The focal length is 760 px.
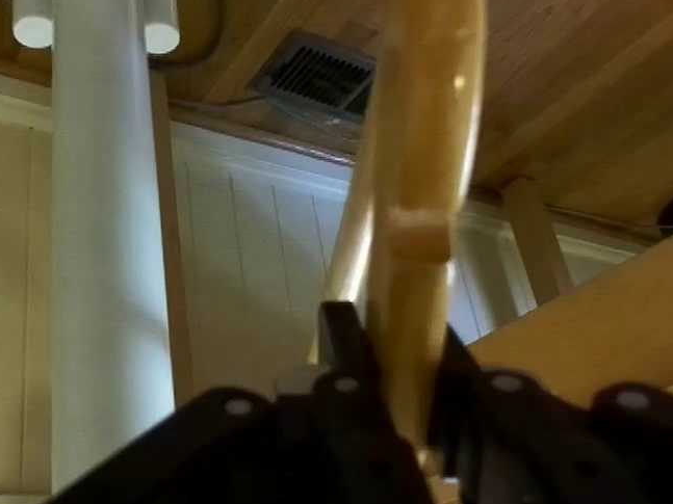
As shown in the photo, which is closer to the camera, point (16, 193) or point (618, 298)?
point (618, 298)

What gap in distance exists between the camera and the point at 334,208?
1.326 meters

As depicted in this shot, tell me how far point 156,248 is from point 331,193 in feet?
3.577

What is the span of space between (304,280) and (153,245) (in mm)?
949

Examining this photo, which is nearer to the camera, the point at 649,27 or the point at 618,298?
the point at 618,298

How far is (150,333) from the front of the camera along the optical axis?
0.233 metres

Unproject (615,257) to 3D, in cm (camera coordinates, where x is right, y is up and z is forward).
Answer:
(60.3, -1.2, 175.4)

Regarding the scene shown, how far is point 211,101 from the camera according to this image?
1159 mm

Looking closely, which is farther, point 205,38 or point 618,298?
point 205,38

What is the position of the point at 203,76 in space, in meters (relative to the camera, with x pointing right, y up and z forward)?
(-0.197, 0.259, 1.110)

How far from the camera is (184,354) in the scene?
0.857 m

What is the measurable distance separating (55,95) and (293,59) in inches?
34.50

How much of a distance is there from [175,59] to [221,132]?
0.166 m

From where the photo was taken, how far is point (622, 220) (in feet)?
5.890

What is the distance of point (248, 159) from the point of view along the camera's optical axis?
4.070ft

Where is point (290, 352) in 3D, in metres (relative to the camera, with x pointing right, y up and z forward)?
(-0.069, -0.148, 1.116)

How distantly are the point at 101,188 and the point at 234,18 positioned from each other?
32.87 inches

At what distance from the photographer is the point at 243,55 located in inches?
42.94

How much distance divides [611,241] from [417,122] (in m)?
1.756

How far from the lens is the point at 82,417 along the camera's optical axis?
0.699ft

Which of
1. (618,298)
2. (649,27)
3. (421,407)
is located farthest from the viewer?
(649,27)

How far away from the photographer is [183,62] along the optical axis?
107.7 cm

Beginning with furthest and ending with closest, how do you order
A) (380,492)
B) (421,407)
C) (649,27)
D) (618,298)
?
1. (649,27)
2. (618,298)
3. (421,407)
4. (380,492)
